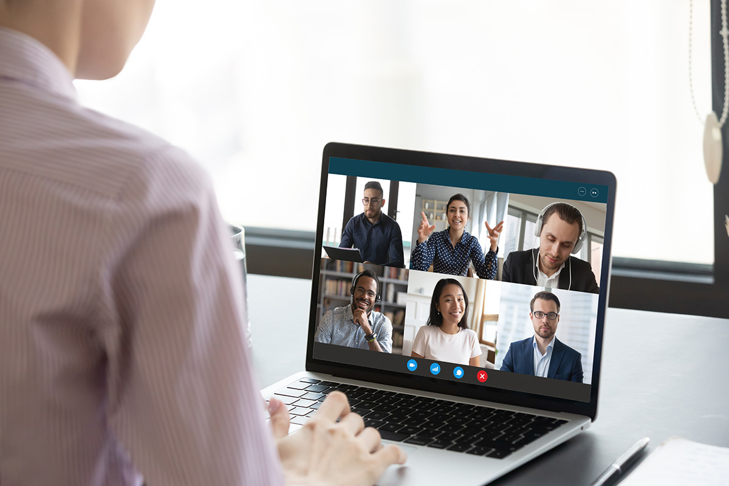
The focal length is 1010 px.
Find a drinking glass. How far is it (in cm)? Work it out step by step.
Location: (244, 270)
Edges: (237, 225), (250, 344)
Span in pixels = sqrt((250 - 237)^2 + (344 - 225)^2) = 120 px
Real span: about 11.8 cm
Depth = focal length * real span / span in pixels = 1010 * 11.8 / 120 = 99.3 cm
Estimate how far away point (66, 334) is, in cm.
58.9
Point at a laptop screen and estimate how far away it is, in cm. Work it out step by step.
Location: (462, 274)
Edges: (318, 246), (604, 301)
Span in pixels = sqrt((604 - 318)^2 + (301 - 246)^2) = 291 px
Real span: about 27.0 cm
Depth = focal length * real span / span in pixels = 1010 * 27.0 / 291 = 93.7 cm
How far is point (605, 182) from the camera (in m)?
0.921
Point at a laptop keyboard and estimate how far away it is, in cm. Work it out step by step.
Location: (423, 417)
Edges: (266, 398), (565, 422)
Span in pixels = sqrt((565 - 266)^2 + (422 - 398)^2) = 300 px
Real span: about 26.1 cm
Depth = focal length * real span / span in pixels = 1010 * 26.1 / 300 = 87.9 cm
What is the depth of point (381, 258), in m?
0.961
